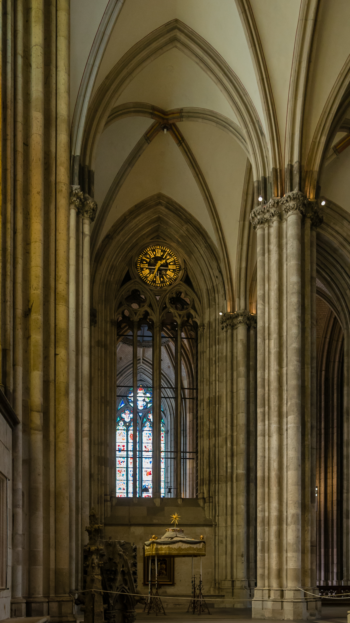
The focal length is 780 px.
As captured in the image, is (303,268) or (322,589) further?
(322,589)

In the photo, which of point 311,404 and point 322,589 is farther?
point 322,589

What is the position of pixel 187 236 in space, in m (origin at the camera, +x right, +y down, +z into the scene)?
(0.40, -2.28, 24.00)

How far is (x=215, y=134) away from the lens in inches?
824

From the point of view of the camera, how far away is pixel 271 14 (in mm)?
16203

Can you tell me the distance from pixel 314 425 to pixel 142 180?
10278 mm

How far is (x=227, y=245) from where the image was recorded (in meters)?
22.8

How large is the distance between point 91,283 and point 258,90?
28.1 ft

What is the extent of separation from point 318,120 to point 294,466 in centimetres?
720

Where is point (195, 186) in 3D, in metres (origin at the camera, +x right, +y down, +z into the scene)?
(0.59, -3.61, 22.73)

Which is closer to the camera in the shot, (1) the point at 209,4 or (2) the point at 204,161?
(1) the point at 209,4

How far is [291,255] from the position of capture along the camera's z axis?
52.6 feet

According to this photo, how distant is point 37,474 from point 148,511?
13842mm

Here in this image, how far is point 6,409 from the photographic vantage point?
24.0ft

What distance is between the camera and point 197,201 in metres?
23.1

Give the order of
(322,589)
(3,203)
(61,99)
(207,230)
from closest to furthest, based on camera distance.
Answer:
(3,203)
(61,99)
(322,589)
(207,230)

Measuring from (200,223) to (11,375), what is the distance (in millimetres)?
15909

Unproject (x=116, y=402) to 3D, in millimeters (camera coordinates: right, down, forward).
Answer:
(-1726, 2684, 23094)

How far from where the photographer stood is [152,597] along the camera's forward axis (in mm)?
16422

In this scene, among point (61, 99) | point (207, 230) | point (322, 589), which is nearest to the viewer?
point (61, 99)

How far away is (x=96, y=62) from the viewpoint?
52.3 feet

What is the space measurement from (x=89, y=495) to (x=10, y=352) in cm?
1306

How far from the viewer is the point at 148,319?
24.1 m
